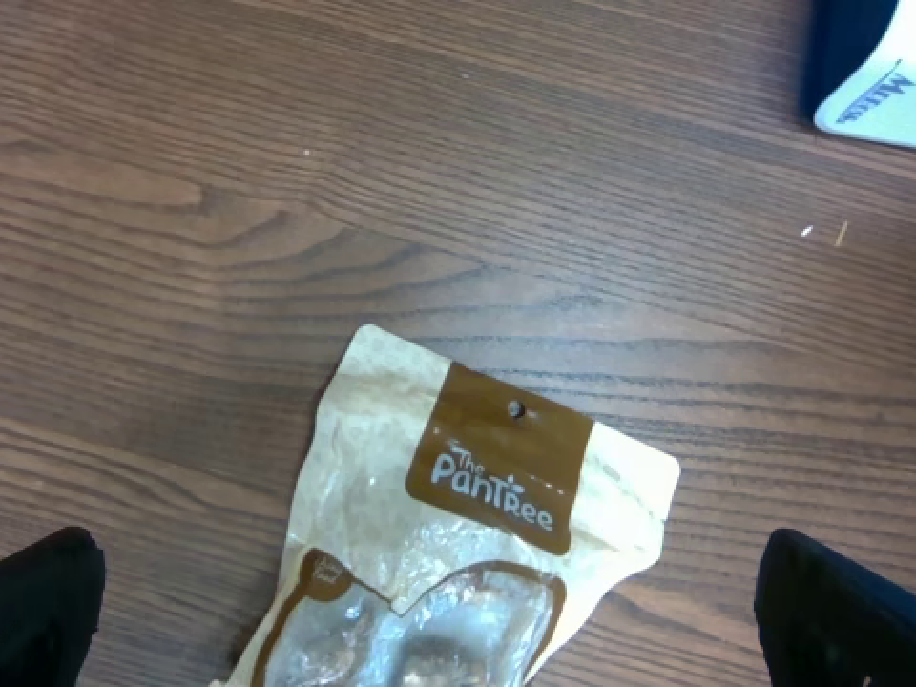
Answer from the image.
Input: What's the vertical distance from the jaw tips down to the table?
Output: The drop is 0.184 m.
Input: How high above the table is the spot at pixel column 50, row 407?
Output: It's 0.000 m up.
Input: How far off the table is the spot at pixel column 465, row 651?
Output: It's 0.016 m up.
